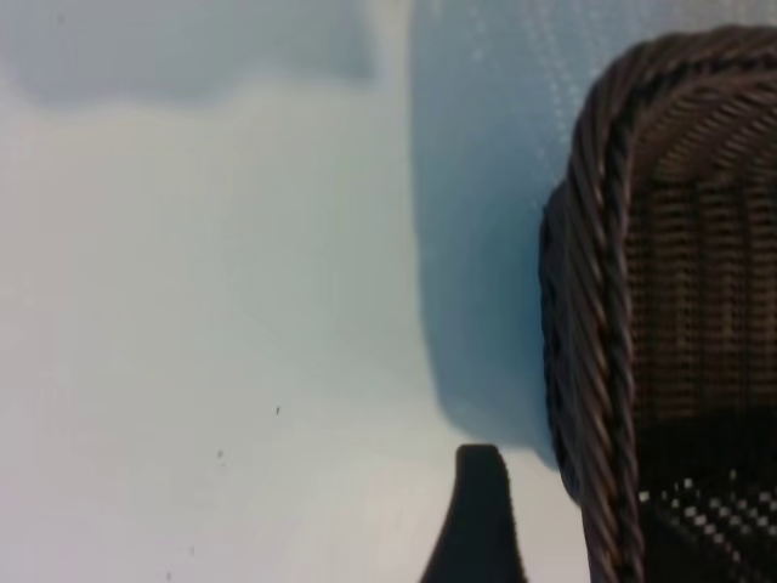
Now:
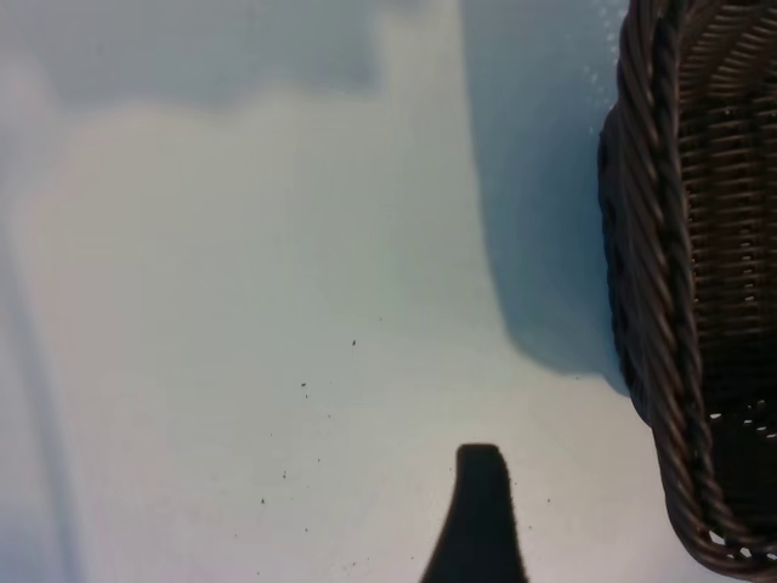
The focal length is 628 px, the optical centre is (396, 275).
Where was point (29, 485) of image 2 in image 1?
out of view
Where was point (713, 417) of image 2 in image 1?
[642, 500]
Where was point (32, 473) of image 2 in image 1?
out of view
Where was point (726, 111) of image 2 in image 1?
[670, 194]
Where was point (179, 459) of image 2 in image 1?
[80, 528]
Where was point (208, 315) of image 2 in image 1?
[124, 372]
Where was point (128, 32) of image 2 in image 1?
[57, 64]
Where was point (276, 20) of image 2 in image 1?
[222, 65]
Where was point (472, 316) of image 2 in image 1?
[409, 384]
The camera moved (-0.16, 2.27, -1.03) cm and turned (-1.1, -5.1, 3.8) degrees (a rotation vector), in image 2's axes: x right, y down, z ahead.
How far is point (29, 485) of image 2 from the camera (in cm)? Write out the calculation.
Match in image 1: out of view, so can't triangulate
Estimated depth ≈ 26.0 cm
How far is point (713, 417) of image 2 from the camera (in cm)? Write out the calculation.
Match in image 1: (642, 500)
Lens distortion: small
Corrected for the turn = (642, 500) rotated by (1.1, 5.1, -3.8) degrees = (722, 476)
Parallax in y = 476 - 417 = 59 px
Pixels from centre = 476 - 275 = 201 px
Depth = (focal length * move down - pixels from centre * move ahead) / parallax = (628 * 2.27 - 201 * (-1.03)) / 59 = (1425.56 - (-207.03)) / 59 = 1632.59 / 59 = 27.7 cm
